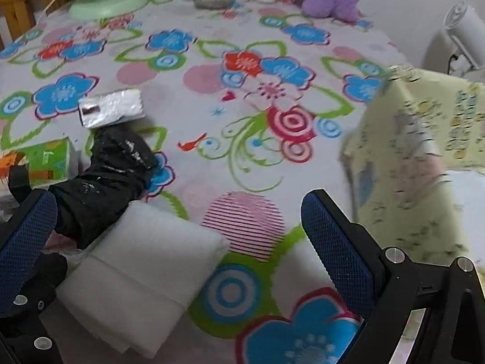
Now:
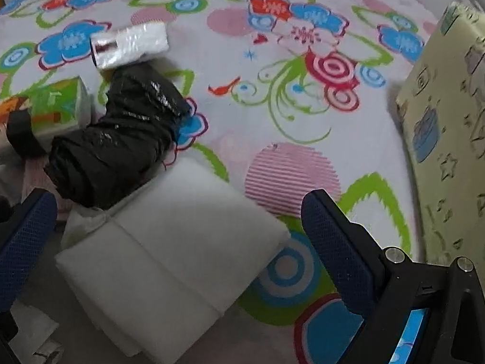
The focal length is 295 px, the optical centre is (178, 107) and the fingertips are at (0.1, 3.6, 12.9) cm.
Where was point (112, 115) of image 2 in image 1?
[95, 168]
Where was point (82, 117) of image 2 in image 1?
[71, 172]
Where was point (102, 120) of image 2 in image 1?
[87, 172]
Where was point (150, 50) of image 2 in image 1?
[127, 114]
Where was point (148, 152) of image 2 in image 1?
[123, 199]
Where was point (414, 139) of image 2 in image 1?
[358, 185]
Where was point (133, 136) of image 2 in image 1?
[112, 186]
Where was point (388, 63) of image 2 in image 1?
[347, 113]
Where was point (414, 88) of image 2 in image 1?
[358, 142]
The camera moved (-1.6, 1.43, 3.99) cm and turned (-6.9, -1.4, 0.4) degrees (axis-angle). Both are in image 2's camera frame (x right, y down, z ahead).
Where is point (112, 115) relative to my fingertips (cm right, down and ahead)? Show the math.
Same point in image 1: (95, 168)
Lens distortion: too large to triangulate
Estimated depth ≈ 16.1 cm
Right of the camera = (x − centre x) × depth ÷ focal length = (112 − 178) × 16.1 ÷ 295 = -3.6 cm
Down from the camera = (y − centre y) × depth ÷ focal length = (115 − 107) × 16.1 ÷ 295 = 0.4 cm
From the fingertips = (right, down, depth) − fingertips = (-3.6, 0.4, 16.1) − (0.1, 3.6, 12.9) = (-3.7, -3.2, 3.2) cm
If I closed now, would that point be between the fingertips? no
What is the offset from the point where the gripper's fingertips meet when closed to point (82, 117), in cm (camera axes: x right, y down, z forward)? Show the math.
Same point in image 1: (71, 172)
Lens distortion: too large to triangulate
Estimated depth ≈ 17.2 cm
Right of the camera ≈ -5.8 cm
Down from the camera ≈ 0.6 cm
From the fingertips = (right, down, depth) − fingertips = (-5.8, 0.6, 17.2) − (0.1, 3.6, 12.9) = (-5.9, -3.0, 4.3) cm
If I closed now, would that point be between the fingertips? no
